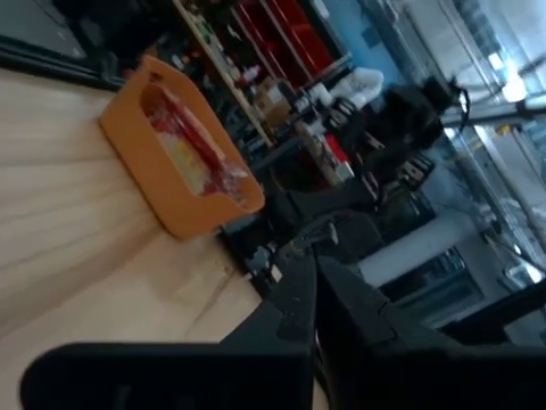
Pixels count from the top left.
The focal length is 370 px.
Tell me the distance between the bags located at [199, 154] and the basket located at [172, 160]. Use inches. About 2.9 in
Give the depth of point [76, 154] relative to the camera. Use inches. About 18.6 in
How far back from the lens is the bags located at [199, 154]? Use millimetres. About 592 mm
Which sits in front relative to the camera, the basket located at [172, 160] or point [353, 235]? The basket located at [172, 160]
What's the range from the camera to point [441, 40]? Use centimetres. About 387.5 cm
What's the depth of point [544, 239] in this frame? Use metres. About 4.027 m
